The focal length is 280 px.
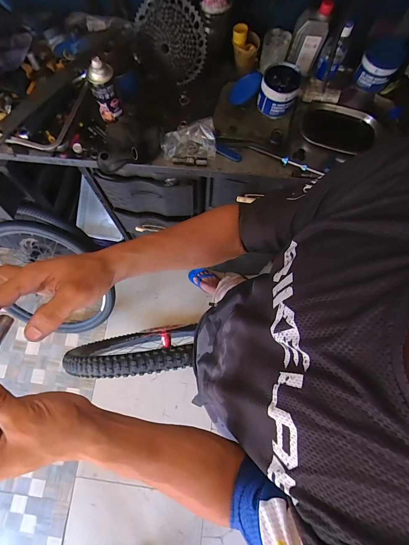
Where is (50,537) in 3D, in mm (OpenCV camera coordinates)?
(-691, 1178, 1225)

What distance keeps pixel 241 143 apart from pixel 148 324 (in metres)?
1.059

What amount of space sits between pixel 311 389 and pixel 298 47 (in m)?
0.899

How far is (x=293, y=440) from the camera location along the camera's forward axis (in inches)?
9.72

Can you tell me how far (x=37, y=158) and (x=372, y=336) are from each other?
87.7cm

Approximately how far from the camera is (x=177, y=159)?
0.743 m

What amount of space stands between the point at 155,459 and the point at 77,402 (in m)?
0.108

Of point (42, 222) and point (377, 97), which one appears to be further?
point (42, 222)

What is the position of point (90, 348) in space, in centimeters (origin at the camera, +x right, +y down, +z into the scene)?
(-47.7, 31.4, 113.5)

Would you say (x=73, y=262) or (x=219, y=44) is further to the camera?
(x=219, y=44)

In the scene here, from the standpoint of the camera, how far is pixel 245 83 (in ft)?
2.653

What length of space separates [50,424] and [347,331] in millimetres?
266

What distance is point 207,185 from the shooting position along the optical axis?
85.1 centimetres

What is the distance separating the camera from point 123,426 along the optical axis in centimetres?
31.1

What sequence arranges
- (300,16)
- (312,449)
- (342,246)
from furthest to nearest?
(300,16), (342,246), (312,449)

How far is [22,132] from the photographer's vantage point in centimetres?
64.8

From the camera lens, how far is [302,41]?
0.745 metres

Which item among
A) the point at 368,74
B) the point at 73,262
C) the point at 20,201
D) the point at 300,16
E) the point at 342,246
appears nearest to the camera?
the point at 342,246

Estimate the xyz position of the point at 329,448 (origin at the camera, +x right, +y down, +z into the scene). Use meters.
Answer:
(0.093, 0.132, 0.215)

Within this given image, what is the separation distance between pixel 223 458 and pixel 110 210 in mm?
905

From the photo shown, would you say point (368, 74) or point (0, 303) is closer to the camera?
point (0, 303)

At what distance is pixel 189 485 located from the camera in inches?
12.92

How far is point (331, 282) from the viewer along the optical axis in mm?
244
